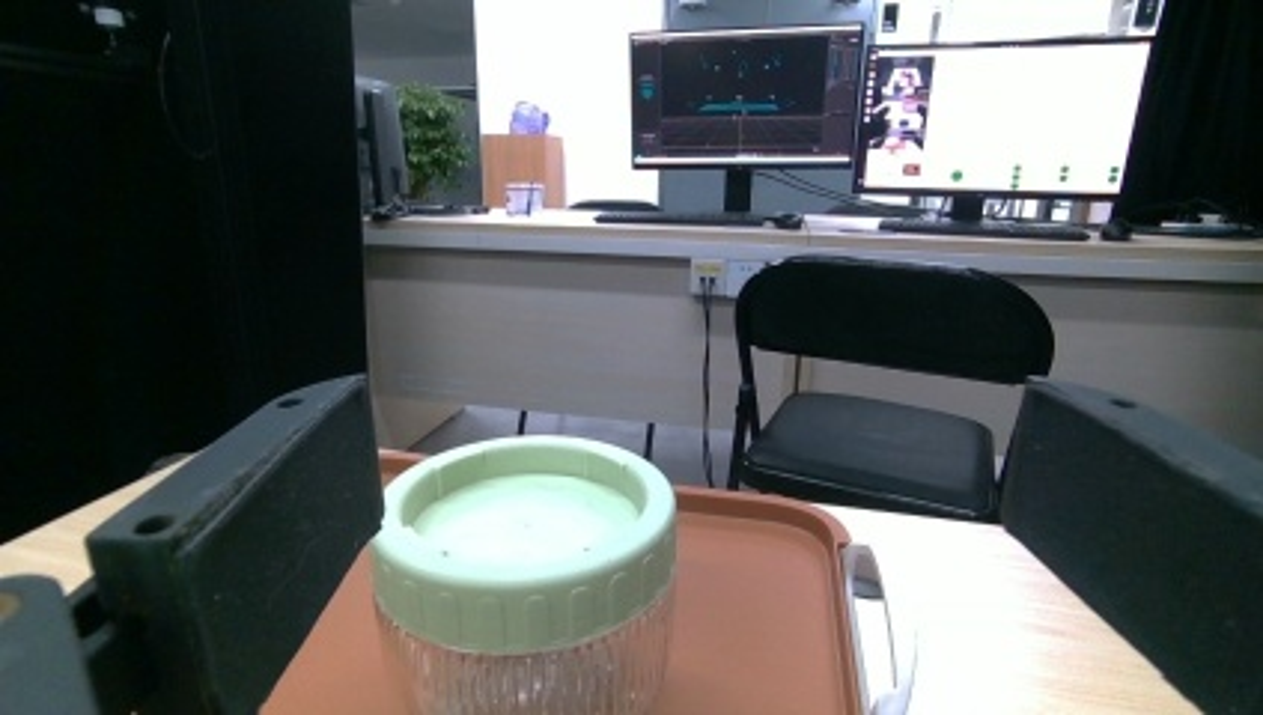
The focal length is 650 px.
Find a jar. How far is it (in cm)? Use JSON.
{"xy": [567, 555], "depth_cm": 14.0}
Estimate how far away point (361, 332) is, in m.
1.395
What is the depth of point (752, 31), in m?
1.654
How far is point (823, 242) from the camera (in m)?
1.424
